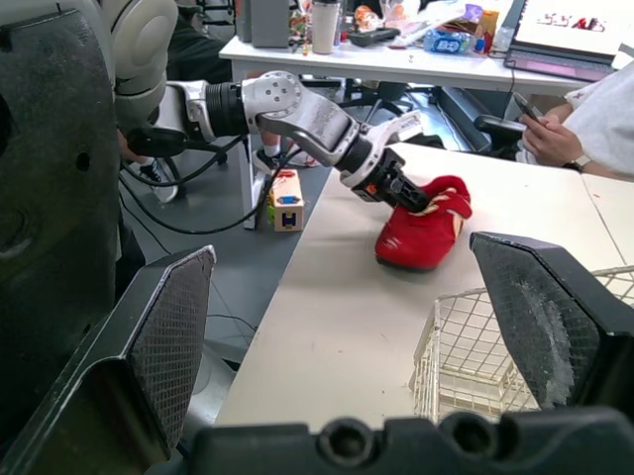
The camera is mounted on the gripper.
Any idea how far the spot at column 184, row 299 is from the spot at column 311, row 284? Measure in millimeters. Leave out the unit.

325

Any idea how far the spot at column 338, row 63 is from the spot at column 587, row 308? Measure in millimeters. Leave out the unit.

1152

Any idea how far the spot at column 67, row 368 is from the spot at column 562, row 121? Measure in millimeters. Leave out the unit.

1172

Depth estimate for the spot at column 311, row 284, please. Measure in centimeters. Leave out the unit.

40.4

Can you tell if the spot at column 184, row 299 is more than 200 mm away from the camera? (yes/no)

no

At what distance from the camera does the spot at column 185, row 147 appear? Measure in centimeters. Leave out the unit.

40.4

